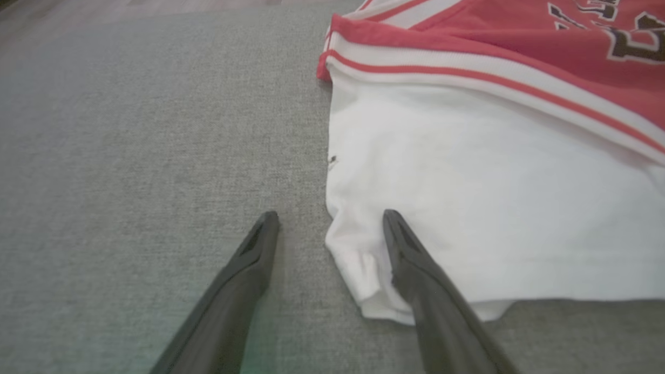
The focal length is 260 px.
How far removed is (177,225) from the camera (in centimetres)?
10.1

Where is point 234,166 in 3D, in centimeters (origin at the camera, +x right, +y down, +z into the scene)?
(-4.3, -0.9, 11.7)

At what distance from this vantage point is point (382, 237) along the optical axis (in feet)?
0.312

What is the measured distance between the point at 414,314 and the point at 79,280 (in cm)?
11.6

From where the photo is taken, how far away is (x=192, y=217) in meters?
0.103

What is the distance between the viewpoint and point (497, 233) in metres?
0.092

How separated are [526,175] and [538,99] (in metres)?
0.033

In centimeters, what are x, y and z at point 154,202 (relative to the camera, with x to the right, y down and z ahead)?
(-7.4, 0.6, 10.7)

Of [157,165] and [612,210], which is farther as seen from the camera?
[157,165]

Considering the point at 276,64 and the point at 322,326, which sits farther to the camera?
the point at 276,64

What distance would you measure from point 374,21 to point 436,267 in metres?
0.125

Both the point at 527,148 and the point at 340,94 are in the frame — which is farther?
the point at 340,94

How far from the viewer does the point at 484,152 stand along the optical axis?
0.109m

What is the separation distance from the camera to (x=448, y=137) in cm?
11.4

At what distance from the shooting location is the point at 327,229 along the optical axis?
99mm

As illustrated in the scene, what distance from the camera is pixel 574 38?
0.407ft

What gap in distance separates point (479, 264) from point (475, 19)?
0.399ft

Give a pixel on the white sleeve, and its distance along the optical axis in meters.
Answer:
(469, 207), 0.098 meters
